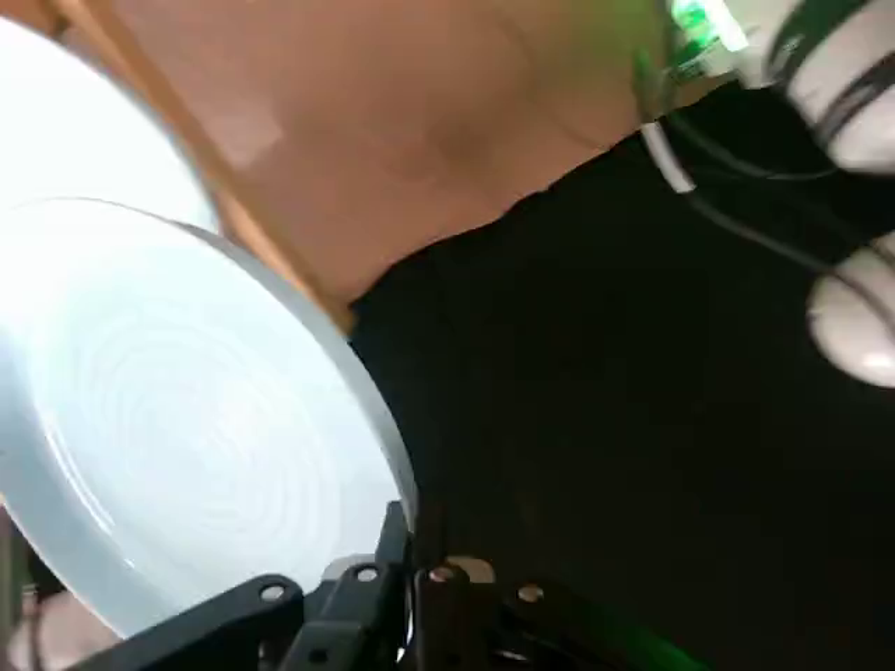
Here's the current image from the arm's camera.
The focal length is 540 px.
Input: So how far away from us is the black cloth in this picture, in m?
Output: 0.701
